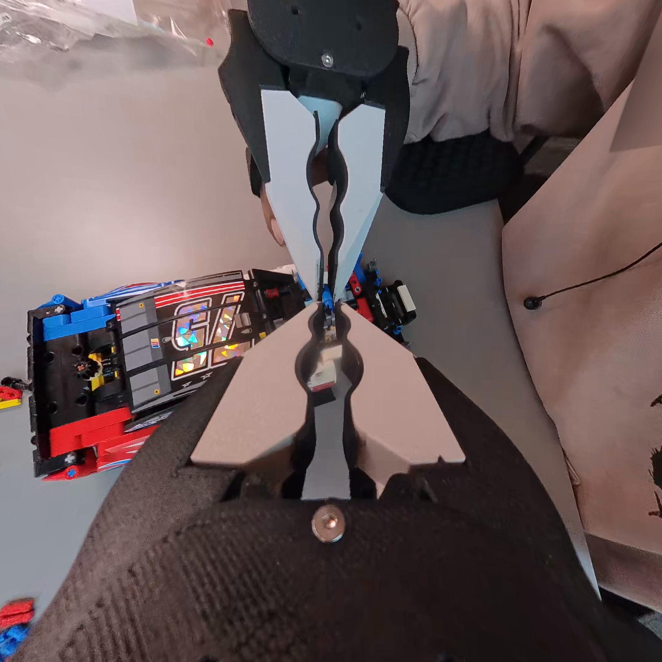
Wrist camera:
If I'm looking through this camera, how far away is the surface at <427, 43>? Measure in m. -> ~0.241 m
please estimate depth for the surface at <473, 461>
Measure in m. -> ~0.065 m
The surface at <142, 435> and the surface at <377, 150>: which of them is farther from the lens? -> the surface at <142, 435>
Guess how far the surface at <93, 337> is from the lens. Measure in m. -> ~0.183 m
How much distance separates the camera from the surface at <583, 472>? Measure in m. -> ~0.233 m
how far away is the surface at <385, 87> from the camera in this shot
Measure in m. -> ~0.145 m
